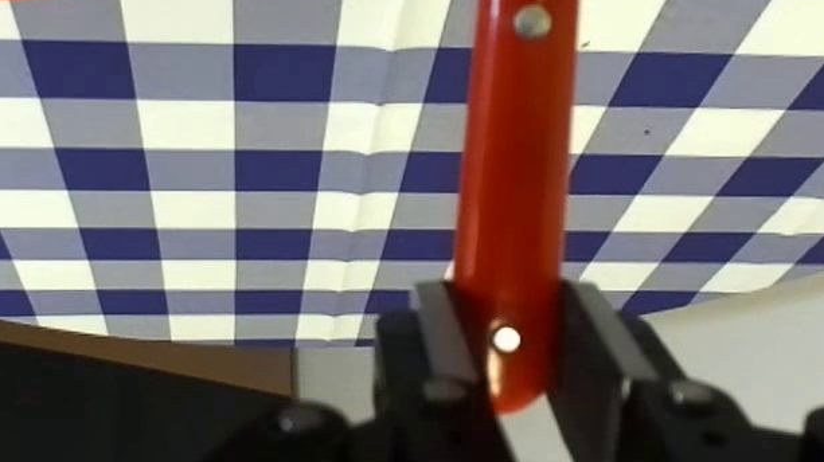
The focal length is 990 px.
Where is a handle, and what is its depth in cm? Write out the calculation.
Pixel: (510, 245)
Edge pixels: (470, 78), (573, 86)
Size in pixels = sqrt((573 - 470)^2 + (86 - 78)^2) = 103 px
Physical size: about 1.5 cm
Depth = focal length * physical size / size in pixels = 990 * 1.5 / 103 = 14.4 cm
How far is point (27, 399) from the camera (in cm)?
111.4
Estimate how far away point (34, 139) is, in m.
0.474
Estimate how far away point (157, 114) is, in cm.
46.1
